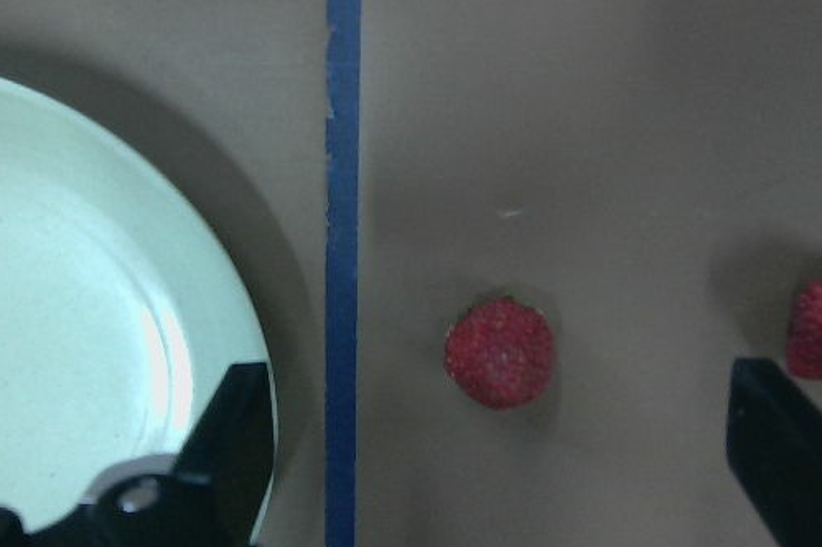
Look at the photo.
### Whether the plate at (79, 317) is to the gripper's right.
No

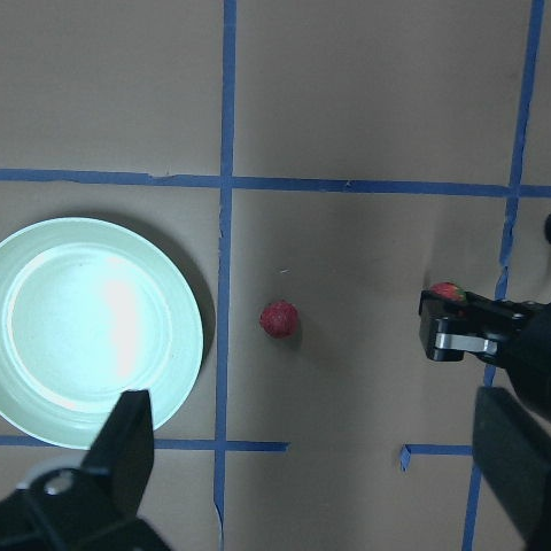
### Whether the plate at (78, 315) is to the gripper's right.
No

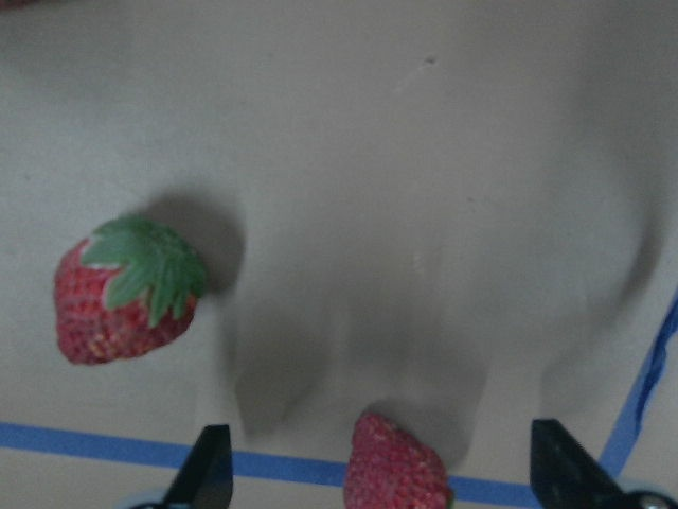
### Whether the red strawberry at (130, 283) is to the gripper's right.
No

